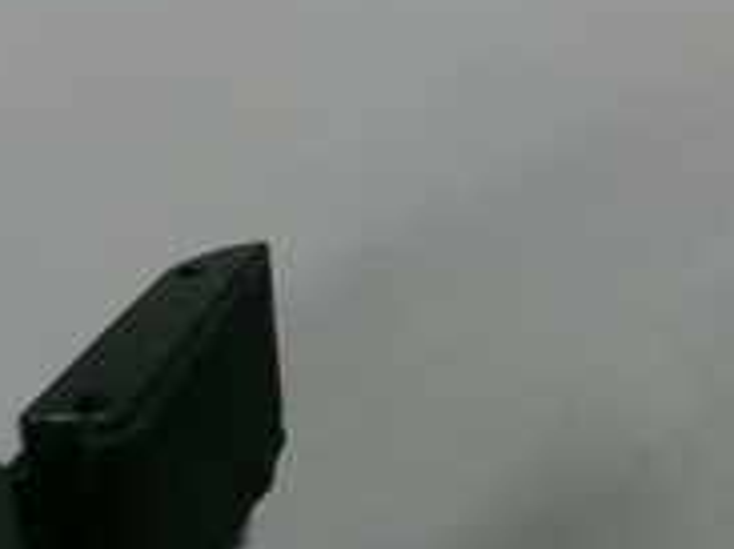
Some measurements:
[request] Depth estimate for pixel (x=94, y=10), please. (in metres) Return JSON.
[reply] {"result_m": 0.234}
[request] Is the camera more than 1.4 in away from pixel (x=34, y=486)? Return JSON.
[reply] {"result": true}
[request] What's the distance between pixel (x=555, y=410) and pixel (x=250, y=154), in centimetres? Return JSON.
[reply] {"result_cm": 8.9}
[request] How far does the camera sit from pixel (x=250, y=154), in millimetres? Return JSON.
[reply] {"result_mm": 195}
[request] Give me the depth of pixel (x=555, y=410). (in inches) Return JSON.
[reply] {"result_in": 5.8}
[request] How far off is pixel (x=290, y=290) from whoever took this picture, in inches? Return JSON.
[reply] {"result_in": 6.8}
